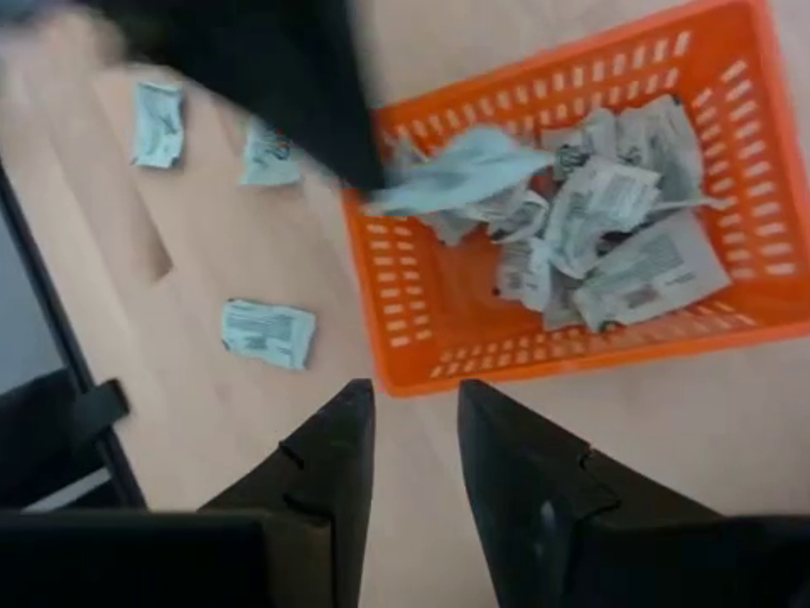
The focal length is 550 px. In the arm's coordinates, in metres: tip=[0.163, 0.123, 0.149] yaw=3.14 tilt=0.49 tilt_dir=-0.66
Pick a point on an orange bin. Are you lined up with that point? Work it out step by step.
Orange bin: pixel (453, 335)
Where the gripper would land: (514, 326)
Offset right in the image ≈ -0.028 m
Offset up in the image ≈ -0.005 m
Image right, in the arm's axes = (cos(yaw), sin(yaw)) = (cos(3.14), sin(3.14)) = (-1.000, 0.002)
Image up, in the arm's axes = (-sin(yaw), cos(yaw)) = (-0.002, -1.000)
Move = offset right × image right + offset up × image up = -0.028 × (-1.000, 0.002) + (-0.005) × (-0.002, -1.000) = (0.028, 0.005) m
Target = tip + move = (0.163, 0.123) + (0.028, 0.005) = (0.191, 0.128) m
Distance to move = √(0.028² + 0.005²) = 0.028 m
Lined up (within 0.02 m)? 0.028 ≥ 0.02, so no
